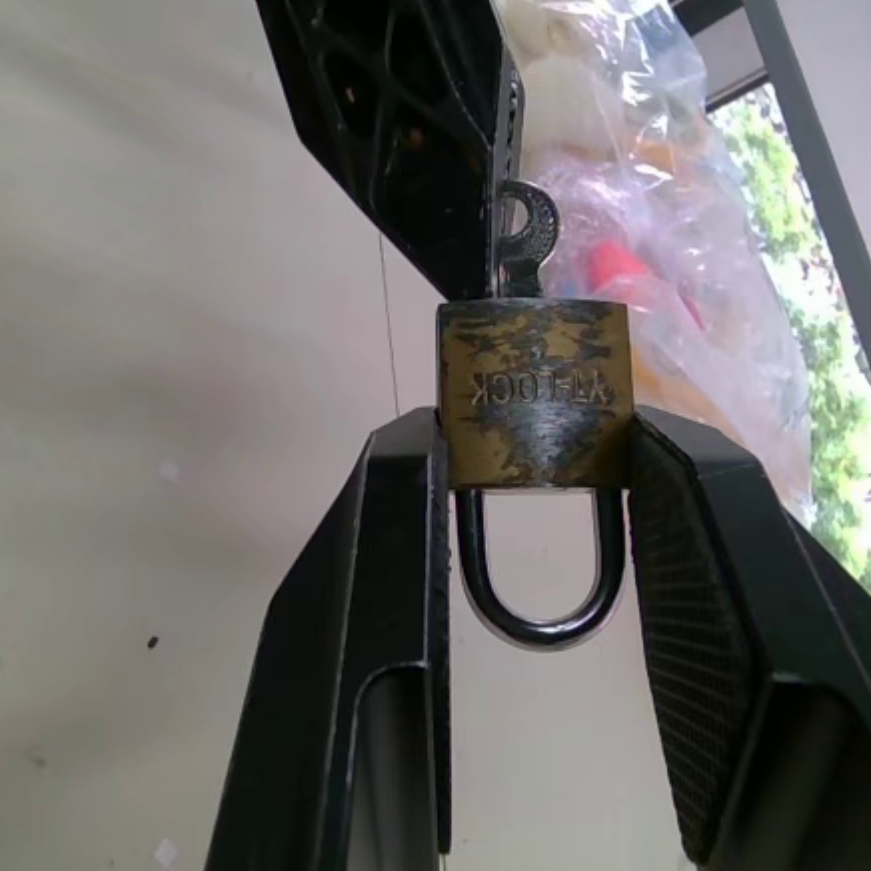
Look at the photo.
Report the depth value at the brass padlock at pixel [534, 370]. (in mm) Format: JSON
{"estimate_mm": 100}
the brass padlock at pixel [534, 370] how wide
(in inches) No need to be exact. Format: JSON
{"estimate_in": 1}
